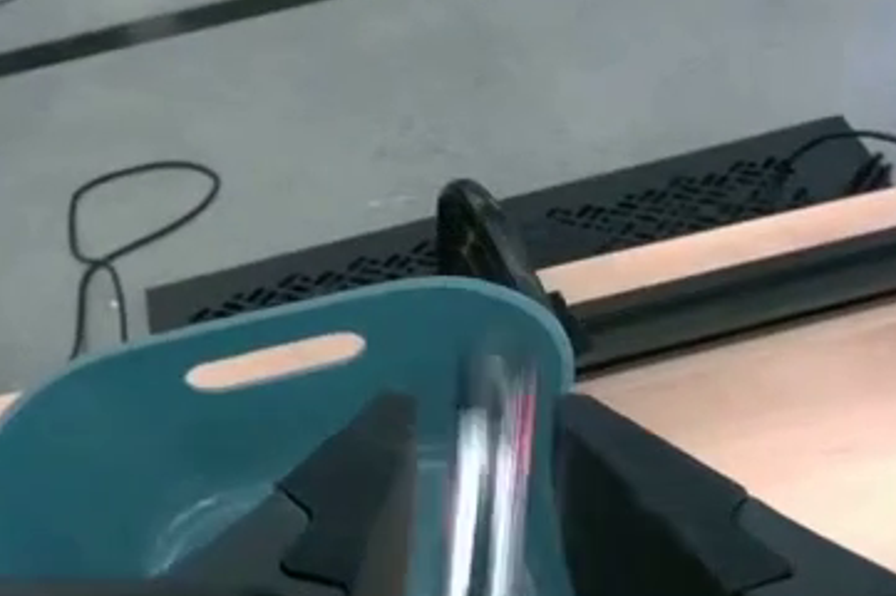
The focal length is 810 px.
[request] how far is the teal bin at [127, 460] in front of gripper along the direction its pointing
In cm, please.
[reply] 9.0 cm
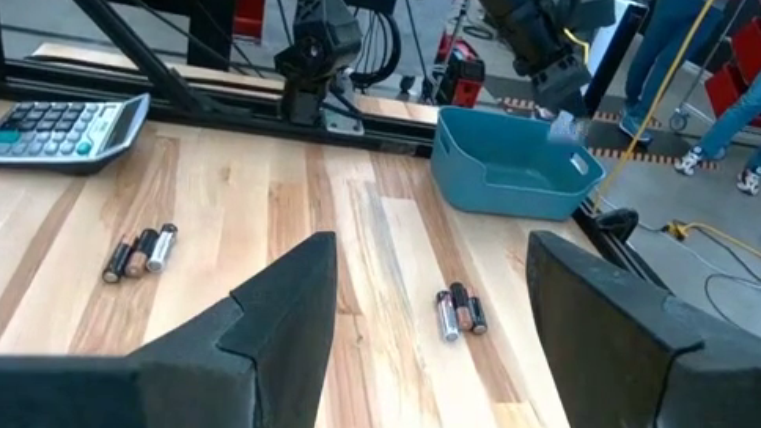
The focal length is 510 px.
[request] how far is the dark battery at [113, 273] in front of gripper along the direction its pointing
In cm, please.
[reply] 25.0 cm
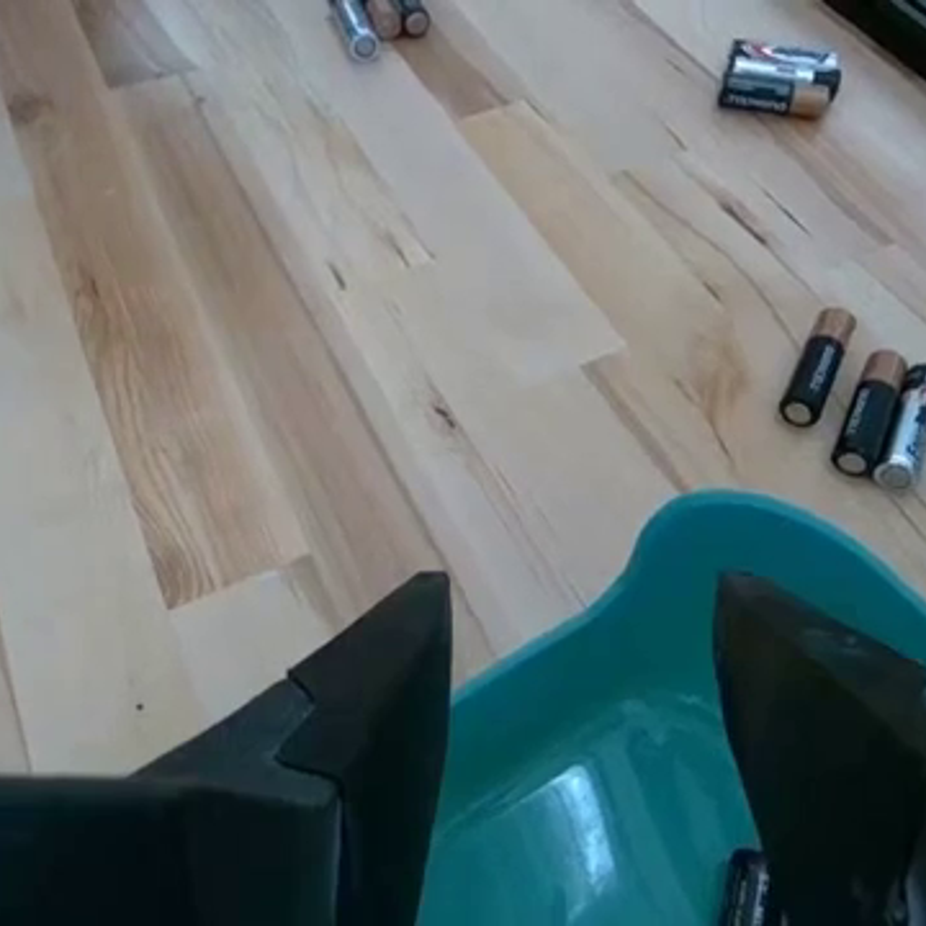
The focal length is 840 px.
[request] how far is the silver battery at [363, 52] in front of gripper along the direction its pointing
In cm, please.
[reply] 33.6 cm
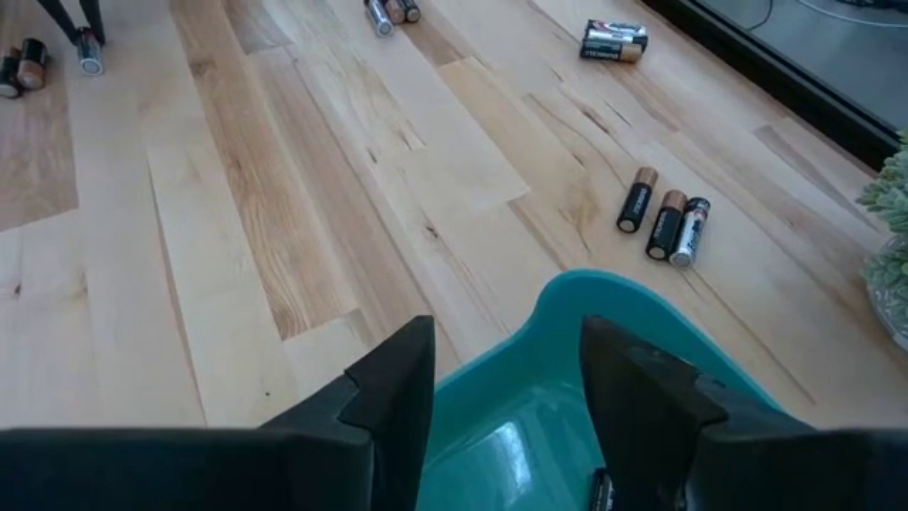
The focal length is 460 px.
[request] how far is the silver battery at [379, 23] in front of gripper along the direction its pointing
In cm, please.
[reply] 33.9 cm
